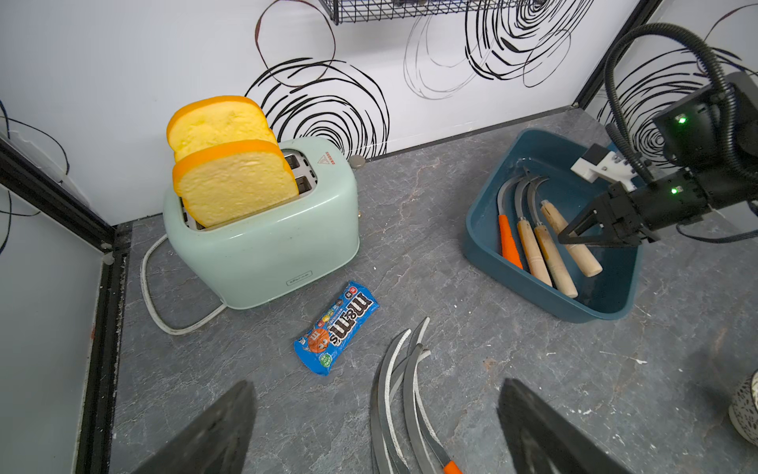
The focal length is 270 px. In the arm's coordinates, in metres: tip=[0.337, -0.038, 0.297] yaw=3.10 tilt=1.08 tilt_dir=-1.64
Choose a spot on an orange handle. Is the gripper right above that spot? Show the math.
Orange handle: pixel (506, 237)
Going straight down, the gripper lands at: (366, 422)
Error right in the image: about 0.246 m
Error up in the image: about 0.256 m
Image right, in the arm's axes = (cos(yaw), sin(yaw)) = (cos(3.10), sin(3.10)) = (-0.999, 0.042)
Image up, in the arm's axes = (-sin(yaw), cos(yaw)) = (-0.042, -0.999)
Move = error right * image right + error up * image up = 0.246 * (-0.999, 0.042) + 0.256 * (-0.042, -0.999) = (-0.257, -0.245) m
New position = tip + move = (0.337, -0.038) + (-0.257, -0.245) = (0.080, -0.283) m
Distance to move = sqrt((-0.257)^2 + (-0.245)^2) = 0.355 m
Lined up (within 0.02 m)? 0.355 >= 0.02, so no
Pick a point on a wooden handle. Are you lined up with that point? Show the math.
Wooden handle: pixel (588, 264)
Going straight down, the gripper lands at: (366, 422)
Error right in the image: about 0.331 m
Error up in the image: about 0.184 m
Image right, in the arm's axes = (cos(yaw), sin(yaw)) = (cos(3.10), sin(3.10)) = (-0.999, 0.042)
Image up, in the arm's axes = (-sin(yaw), cos(yaw)) = (-0.042, -0.999)
Move = error right * image right + error up * image up = 0.331 * (-0.999, 0.042) + 0.184 * (-0.042, -0.999) = (-0.338, -0.170) m
New position = tip + move = (0.337, -0.038) + (-0.338, -0.170) = (-0.001, -0.208) m
Distance to move = sqrt((-0.338)^2 + (-0.170)^2) = 0.378 m
Lined up (within 0.02 m)? 0.378 >= 0.02, so no
